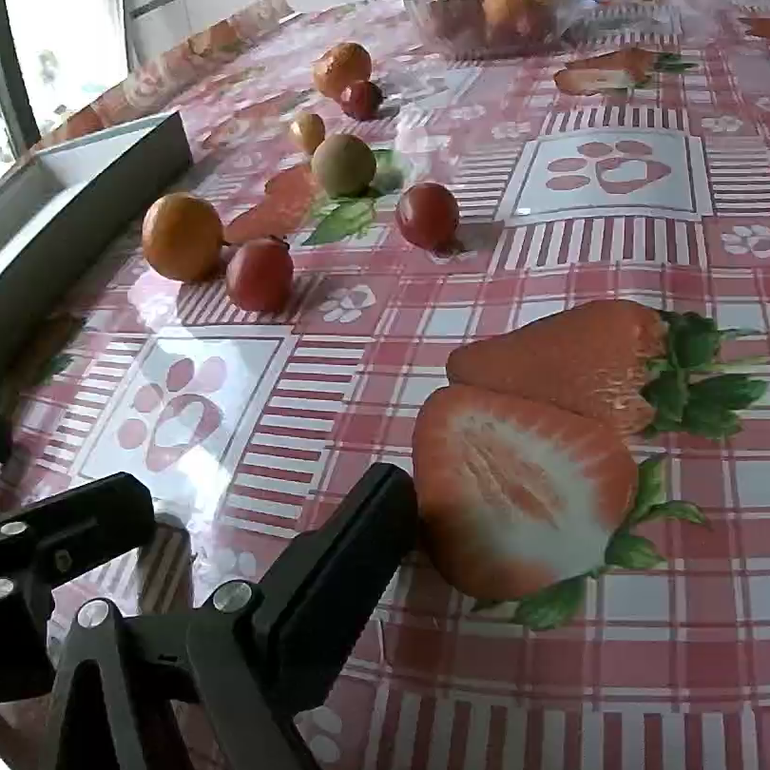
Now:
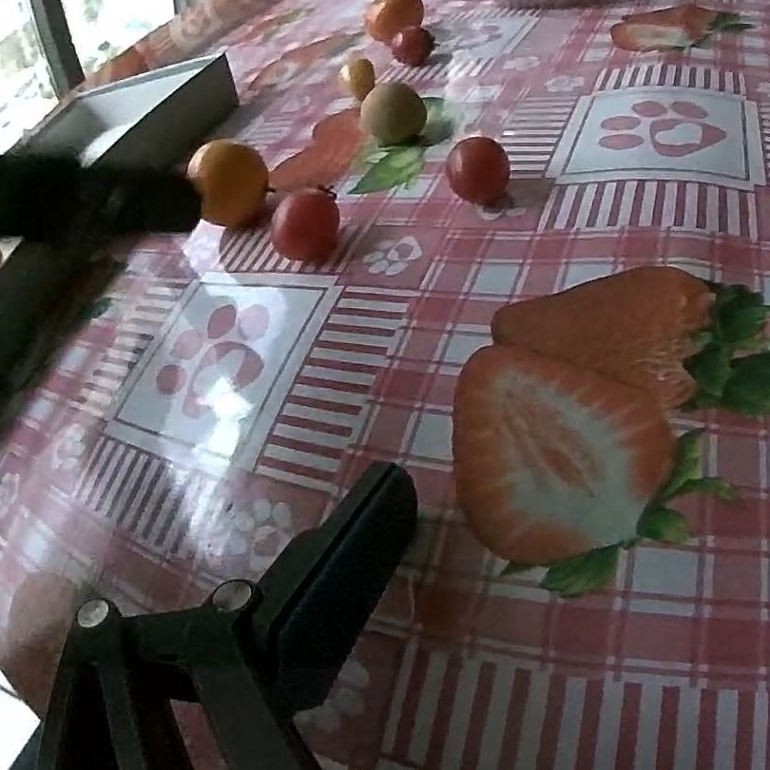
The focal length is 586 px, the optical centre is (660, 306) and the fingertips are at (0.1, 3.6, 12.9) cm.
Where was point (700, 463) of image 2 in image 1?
[663, 488]
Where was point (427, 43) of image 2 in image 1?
[375, 96]
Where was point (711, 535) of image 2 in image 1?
[680, 558]
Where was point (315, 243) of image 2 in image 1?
[270, 292]
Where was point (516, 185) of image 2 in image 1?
[466, 230]
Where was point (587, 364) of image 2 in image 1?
[544, 398]
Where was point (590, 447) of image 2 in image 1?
[552, 479]
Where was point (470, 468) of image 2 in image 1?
[432, 508]
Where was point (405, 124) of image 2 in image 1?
[355, 175]
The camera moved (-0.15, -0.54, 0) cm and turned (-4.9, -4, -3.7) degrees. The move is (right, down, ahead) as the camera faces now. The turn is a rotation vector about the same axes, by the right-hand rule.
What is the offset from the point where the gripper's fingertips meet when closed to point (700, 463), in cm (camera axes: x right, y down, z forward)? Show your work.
In image 1: (663, 488)
Lens distortion: small
With the camera's turn undone = (663, 488) rotated by (4.9, 4, 3.7) degrees = (694, 436)
Shift in y = 436 - 463 = -27 px
Pixels from centre = 436 - 306 = 130 px
Depth = (focal length * move down - pixels from centre * move ahead) / shift = (586 * (-0.54) - 130 * 0) / (-27) = (-316.44 - 0) / (-27) = -316.44 / (-27) = 11.7 cm
Right of the camera = (x - centre x) * depth / focal length = (700 - 660) * 11.7 / 586 = 0.8 cm
Down from the camera = (y - centre y) * depth / focal length = (463 - 306) * 11.7 / 586 = 3.1 cm
From the fingertips = (right, down, depth) - fingertips = (0.8, 3.1, 11.7) - (0.1, 3.6, 12.9) = (0.7, -0.5, -1.2) cm
Between the fingers? yes
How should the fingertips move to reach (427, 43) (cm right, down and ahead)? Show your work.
In image 1: (375, 96)
Lens distortion: too large to triangulate
Depth by eye ≈ 28.1 cm
Right of the camera ≈ -12.8 cm
Down from the camera ≈ -14.5 cm
From the fingertips = (right, down, depth) - fingertips = (-12.8, -14.5, 28.1) - (0.1, 3.6, 12.9) = (-12.9, -18.1, 15.2) cm
Between the fingers? no
